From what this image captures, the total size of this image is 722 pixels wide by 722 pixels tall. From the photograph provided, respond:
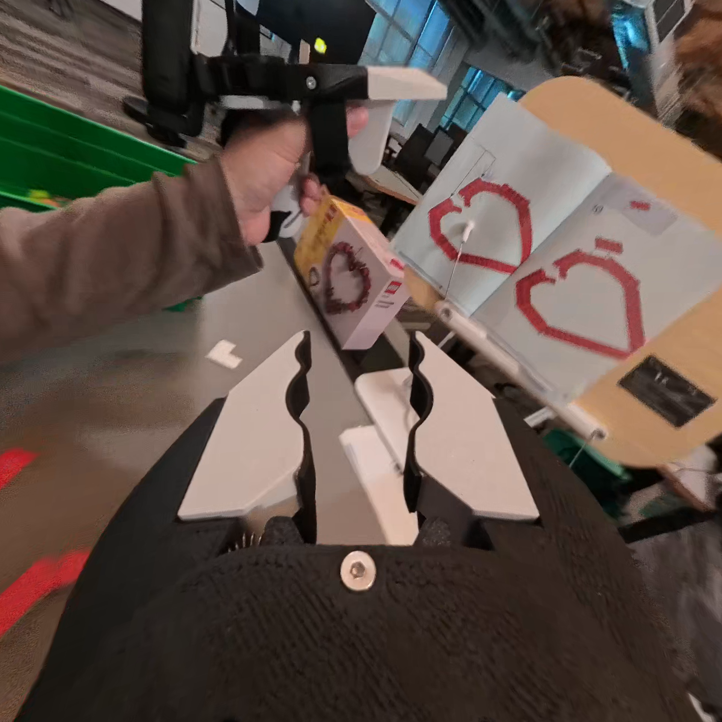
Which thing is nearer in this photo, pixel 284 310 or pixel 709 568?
pixel 284 310

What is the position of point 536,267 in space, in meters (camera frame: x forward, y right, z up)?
(0.292, 0.169, 0.090)

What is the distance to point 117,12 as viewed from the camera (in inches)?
161.24

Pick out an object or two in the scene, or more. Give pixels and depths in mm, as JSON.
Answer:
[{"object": "lego box", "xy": [351, 273], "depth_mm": 438}, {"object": "booklet", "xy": [547, 254], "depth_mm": 288}, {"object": "green bin", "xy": [70, 156], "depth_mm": 372}]

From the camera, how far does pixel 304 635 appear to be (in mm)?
43

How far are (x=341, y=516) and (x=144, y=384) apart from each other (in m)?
0.227

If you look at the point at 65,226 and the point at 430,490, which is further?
the point at 65,226

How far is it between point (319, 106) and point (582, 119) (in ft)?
0.795

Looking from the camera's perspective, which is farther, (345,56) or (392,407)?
(345,56)

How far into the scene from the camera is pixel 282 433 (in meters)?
0.081

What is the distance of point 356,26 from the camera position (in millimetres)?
4458

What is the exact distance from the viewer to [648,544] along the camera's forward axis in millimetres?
1959

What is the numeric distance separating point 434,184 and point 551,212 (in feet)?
0.378

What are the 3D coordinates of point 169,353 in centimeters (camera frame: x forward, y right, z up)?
(32.2, -20.4, 0.8)

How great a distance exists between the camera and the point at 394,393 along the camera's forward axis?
45.0 cm

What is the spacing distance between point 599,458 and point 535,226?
2.029m

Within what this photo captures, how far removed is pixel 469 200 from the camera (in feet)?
1.005

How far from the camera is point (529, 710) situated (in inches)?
1.47
